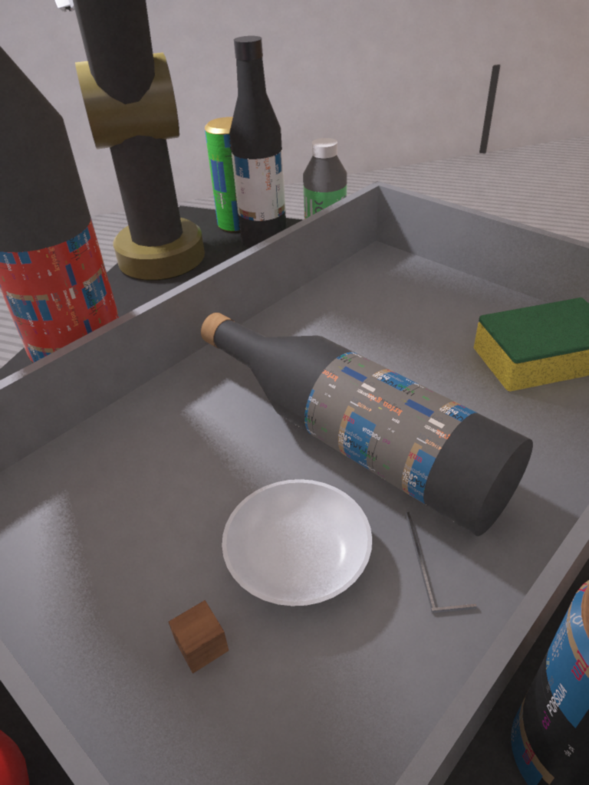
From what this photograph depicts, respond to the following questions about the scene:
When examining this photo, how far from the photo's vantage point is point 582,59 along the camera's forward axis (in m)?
3.006

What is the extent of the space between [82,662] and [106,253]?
235.8cm

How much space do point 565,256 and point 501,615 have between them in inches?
15.11

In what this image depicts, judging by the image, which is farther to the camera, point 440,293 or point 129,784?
point 440,293

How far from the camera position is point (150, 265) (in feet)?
2.323

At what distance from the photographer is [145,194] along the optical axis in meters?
0.675

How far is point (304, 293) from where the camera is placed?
68.5 cm

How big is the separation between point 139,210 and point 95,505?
36.8cm

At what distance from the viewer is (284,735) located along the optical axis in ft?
1.112

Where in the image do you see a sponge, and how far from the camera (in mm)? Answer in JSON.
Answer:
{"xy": [536, 343], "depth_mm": 534}

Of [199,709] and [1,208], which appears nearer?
[199,709]

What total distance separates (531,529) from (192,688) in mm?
254

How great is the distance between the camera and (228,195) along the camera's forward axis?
772 mm

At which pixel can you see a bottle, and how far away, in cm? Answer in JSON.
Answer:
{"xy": [256, 149], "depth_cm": 68.8}

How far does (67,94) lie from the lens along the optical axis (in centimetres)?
246.1

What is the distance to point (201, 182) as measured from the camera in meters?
2.845

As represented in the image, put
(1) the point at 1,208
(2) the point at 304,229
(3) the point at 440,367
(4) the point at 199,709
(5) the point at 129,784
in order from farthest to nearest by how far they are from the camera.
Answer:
(2) the point at 304,229 > (3) the point at 440,367 > (1) the point at 1,208 > (4) the point at 199,709 > (5) the point at 129,784

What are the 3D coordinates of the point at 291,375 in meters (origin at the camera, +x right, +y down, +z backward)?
(-0.002, -0.014, -0.475)

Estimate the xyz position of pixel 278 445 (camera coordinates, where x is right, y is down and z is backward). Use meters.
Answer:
(-0.013, 0.045, -0.507)
